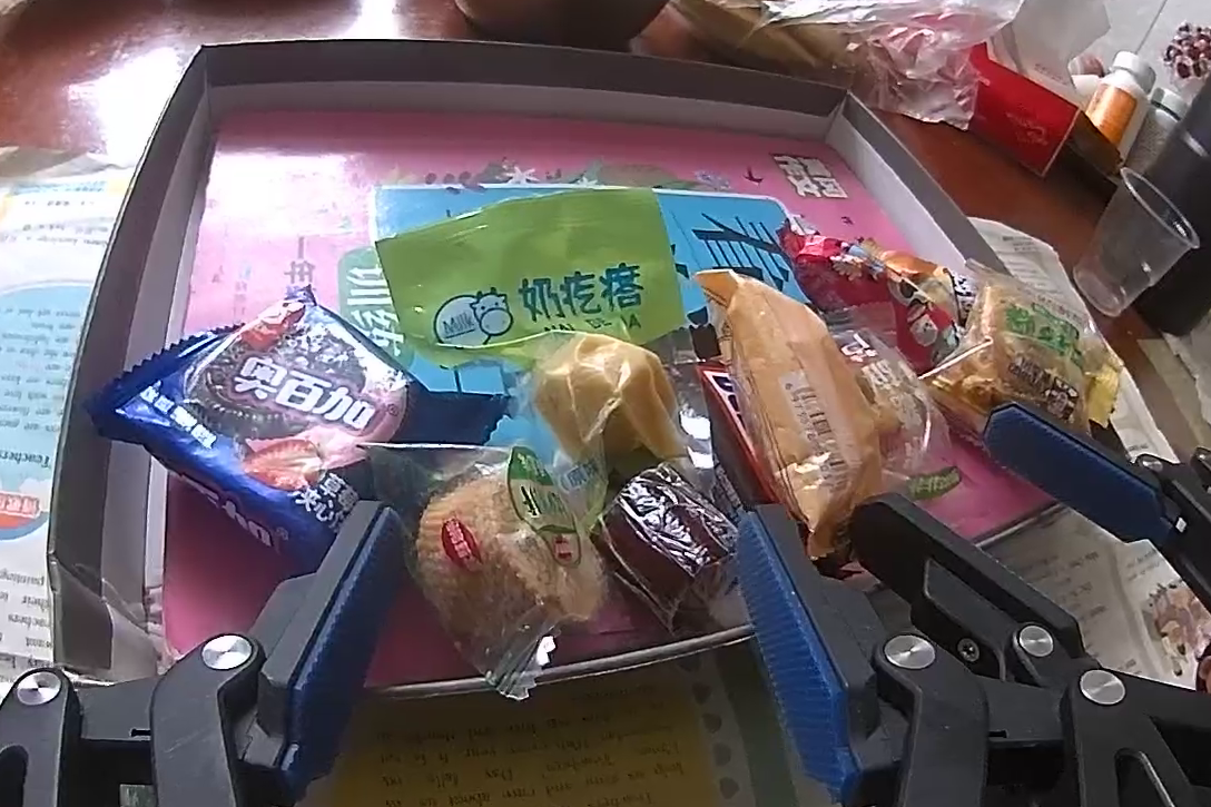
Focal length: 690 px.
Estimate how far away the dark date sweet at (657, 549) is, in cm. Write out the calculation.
True size: about 2.4 cm
Edge pixels: (624, 581), (710, 500)
Size in the image = sqrt((710 - 624)^2 + (581 - 500)^2) = 118 px
Depth = focal length * true size / size in the image = 690 * 2.4 / 118 = 14.0 cm
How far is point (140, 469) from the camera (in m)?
0.136
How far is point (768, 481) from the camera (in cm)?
14.2
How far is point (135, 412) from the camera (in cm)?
12.3
